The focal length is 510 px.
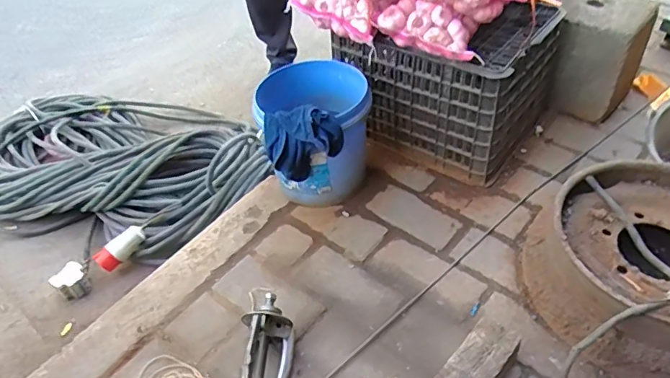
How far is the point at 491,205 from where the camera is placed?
1236 millimetres

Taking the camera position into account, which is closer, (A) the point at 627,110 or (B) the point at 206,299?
(B) the point at 206,299

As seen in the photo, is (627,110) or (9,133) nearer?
(627,110)

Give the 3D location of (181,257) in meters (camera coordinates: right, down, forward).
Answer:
(-0.364, 0.163, 1.199)

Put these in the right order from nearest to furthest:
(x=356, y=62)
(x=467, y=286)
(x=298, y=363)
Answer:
(x=298, y=363) → (x=467, y=286) → (x=356, y=62)

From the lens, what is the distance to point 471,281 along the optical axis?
42.42 inches

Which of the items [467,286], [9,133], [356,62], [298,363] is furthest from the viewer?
[9,133]

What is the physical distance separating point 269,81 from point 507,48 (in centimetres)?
56.5

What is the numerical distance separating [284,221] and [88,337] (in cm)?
48.8

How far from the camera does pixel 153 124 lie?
1925mm

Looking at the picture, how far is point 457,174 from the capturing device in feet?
4.310

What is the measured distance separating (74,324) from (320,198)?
0.724m

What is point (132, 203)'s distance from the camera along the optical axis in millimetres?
1490

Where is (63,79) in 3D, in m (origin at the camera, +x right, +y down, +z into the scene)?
(-1.278, -0.513, 2.380)

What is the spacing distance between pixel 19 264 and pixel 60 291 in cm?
25.6

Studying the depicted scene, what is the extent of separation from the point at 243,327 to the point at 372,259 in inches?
12.52

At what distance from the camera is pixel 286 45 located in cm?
197.3

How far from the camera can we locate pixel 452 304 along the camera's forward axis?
104.2 cm

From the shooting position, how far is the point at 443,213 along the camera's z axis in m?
1.230

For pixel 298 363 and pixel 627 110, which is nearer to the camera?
pixel 298 363

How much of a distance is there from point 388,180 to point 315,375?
0.543m

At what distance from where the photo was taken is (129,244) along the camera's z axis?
139.4 cm

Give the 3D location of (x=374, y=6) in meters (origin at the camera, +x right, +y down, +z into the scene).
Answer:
(0.092, -0.428, 1.188)
